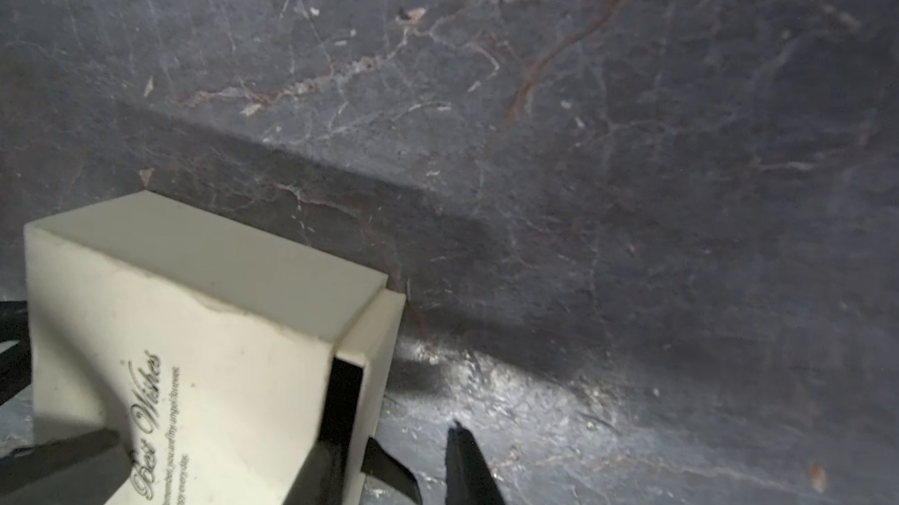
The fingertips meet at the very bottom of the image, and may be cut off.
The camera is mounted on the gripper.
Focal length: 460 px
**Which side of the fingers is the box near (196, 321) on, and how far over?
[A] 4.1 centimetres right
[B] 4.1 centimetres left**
B

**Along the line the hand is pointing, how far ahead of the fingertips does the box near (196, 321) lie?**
1.5 centimetres

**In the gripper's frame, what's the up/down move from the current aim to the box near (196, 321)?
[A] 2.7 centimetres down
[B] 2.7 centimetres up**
B

